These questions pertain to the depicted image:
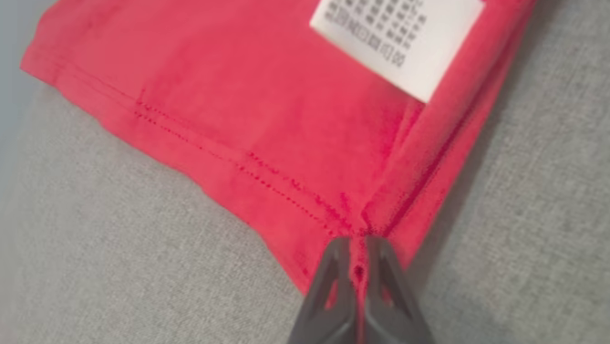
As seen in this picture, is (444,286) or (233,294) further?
(233,294)

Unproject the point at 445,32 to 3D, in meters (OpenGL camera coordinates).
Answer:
(0.033, 0.033, -0.105)

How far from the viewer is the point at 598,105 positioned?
0.101m

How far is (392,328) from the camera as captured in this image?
72 mm

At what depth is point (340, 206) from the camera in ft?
0.407

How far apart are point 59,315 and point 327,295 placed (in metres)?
0.164

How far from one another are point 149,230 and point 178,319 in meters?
0.040

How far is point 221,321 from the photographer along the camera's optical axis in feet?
0.475

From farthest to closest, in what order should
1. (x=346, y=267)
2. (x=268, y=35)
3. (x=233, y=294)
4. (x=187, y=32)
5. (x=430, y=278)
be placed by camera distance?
(x=187, y=32), (x=268, y=35), (x=233, y=294), (x=430, y=278), (x=346, y=267)

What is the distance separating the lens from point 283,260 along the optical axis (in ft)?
0.430

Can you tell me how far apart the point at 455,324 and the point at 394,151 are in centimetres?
4.9

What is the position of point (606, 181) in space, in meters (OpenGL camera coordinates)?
(0.070, -0.002, -0.095)

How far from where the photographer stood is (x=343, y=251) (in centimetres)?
9.5

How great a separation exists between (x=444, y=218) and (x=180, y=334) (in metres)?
0.098

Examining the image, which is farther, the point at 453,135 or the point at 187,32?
the point at 187,32

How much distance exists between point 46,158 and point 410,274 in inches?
8.83

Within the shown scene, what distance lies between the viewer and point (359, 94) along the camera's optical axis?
5.37 inches

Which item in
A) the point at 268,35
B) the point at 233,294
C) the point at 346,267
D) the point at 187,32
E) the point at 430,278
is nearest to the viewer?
the point at 346,267

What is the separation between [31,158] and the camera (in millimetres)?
279

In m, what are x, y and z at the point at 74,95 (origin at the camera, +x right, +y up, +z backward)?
(-0.114, 0.038, -0.244)

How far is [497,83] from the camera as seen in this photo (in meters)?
0.114

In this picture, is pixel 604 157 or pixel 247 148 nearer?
pixel 604 157

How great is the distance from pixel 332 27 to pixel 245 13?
9.1cm
